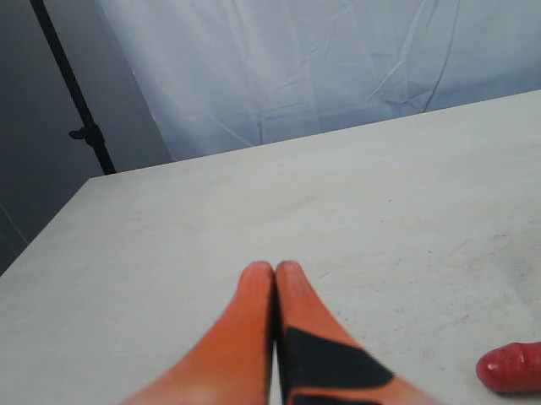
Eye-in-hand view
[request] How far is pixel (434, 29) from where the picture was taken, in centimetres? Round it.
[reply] Around 67 centimetres
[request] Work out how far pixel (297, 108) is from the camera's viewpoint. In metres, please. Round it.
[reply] Around 0.74 metres
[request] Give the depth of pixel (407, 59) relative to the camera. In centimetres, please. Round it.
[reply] Around 69 centimetres
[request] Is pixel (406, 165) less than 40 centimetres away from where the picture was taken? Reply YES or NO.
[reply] NO
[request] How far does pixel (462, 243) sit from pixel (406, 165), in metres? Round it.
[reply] Around 0.17 metres
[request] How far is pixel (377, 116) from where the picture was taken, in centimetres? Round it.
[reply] Around 74 centimetres
